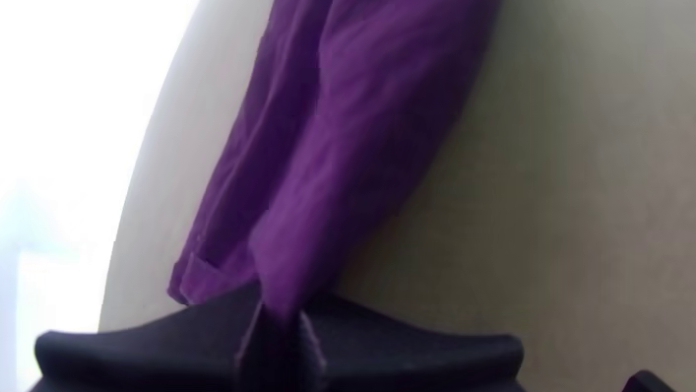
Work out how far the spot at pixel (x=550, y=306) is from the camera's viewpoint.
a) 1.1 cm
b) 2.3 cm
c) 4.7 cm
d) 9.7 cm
d) 9.7 cm
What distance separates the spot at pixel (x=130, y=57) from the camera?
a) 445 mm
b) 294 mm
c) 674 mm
a) 445 mm
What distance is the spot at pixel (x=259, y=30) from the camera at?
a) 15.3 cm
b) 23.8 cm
b) 23.8 cm
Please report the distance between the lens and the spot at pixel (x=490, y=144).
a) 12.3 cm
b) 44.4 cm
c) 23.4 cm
a) 12.3 cm
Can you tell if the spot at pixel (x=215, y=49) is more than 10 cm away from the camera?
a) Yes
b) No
a) Yes
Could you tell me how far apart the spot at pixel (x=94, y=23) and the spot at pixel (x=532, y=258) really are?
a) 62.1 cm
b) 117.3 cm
a) 62.1 cm
